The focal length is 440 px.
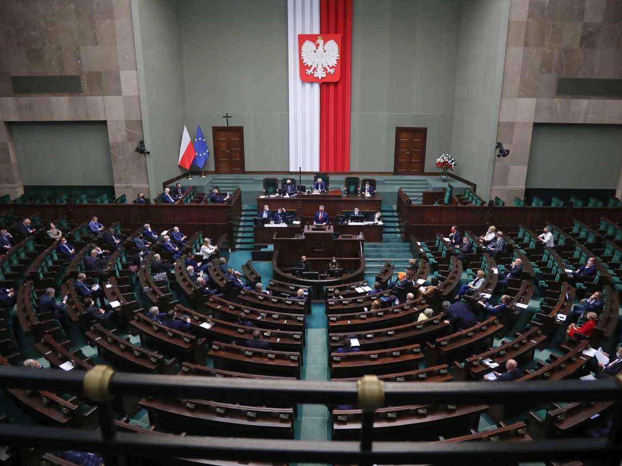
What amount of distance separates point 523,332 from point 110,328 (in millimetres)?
8274

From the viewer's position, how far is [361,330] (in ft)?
27.5

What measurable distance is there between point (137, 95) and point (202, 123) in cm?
401

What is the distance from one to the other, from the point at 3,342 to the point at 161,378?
7727 millimetres

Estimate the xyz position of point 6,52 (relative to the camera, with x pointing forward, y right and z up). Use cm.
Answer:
(1624, -1121, 664)

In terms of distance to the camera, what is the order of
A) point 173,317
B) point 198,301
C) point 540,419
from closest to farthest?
point 540,419 < point 173,317 < point 198,301

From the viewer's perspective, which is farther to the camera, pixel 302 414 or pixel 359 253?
pixel 359 253

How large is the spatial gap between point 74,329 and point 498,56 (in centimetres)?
1540

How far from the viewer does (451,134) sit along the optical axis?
65.0 feet

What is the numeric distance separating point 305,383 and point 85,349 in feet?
27.6

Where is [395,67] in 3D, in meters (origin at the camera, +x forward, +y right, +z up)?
(19.21, 3.72, 7.32)

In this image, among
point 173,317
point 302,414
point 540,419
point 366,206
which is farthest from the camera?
point 366,206

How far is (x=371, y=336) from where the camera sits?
24.8ft

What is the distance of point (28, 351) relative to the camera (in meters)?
8.31

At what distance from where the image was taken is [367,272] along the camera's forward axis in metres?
12.8

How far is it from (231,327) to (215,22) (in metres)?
15.7

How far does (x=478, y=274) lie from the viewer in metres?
9.46

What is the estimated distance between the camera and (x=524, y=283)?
9210mm

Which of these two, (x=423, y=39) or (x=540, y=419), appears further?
(x=423, y=39)

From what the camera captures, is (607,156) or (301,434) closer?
(301,434)

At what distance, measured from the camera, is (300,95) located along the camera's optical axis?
19698 mm

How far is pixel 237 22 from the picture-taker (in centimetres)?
1898

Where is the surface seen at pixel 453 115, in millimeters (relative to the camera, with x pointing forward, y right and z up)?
(19587, 6446, 5305)
